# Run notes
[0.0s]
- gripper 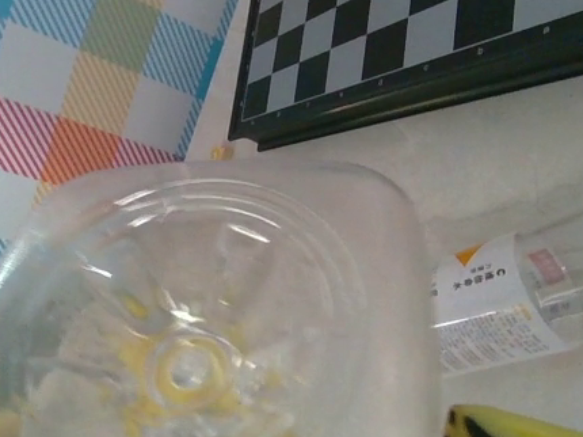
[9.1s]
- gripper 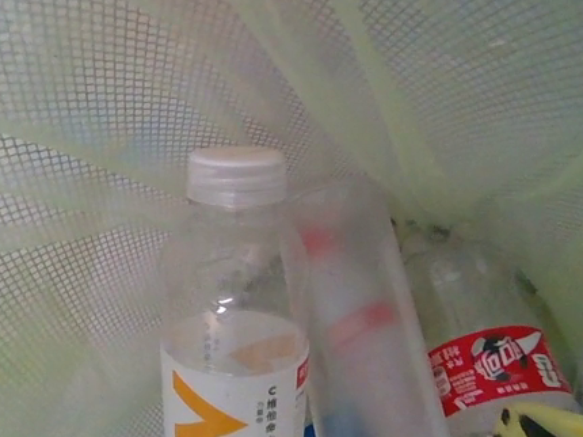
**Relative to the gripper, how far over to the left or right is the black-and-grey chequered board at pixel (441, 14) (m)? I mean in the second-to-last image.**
Taken left-right from the claw, the black-and-grey chequered board at pixel (441, 14) is located 0.142 m right.

